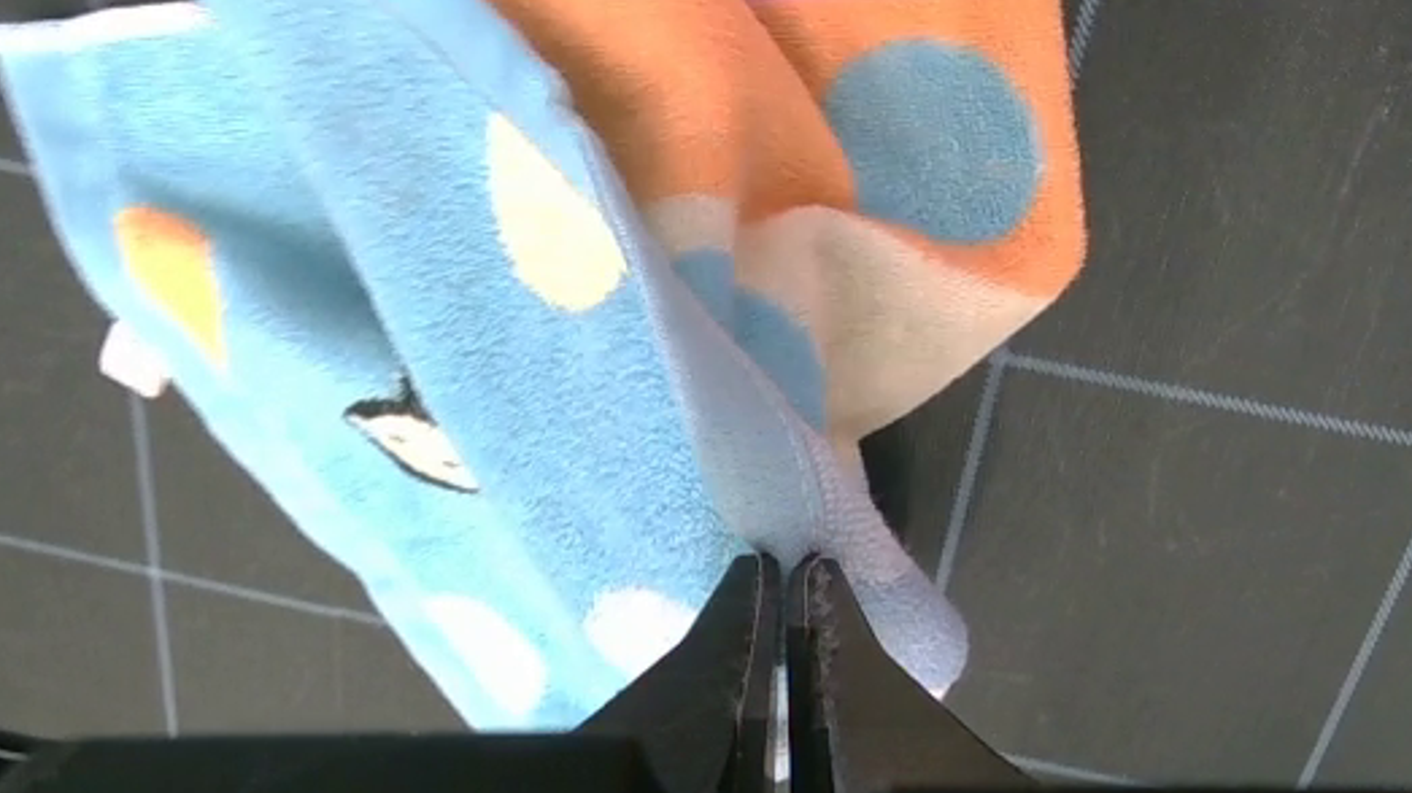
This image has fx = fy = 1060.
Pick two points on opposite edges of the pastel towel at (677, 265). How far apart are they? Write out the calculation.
Real span ≈ 22.6 cm
Edge pixels: (76, 265), (1075, 265)
Span in the image = 1075 − 76 = 999 px
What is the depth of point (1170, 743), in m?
0.274
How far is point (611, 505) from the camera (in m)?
0.188
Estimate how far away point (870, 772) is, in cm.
7.3
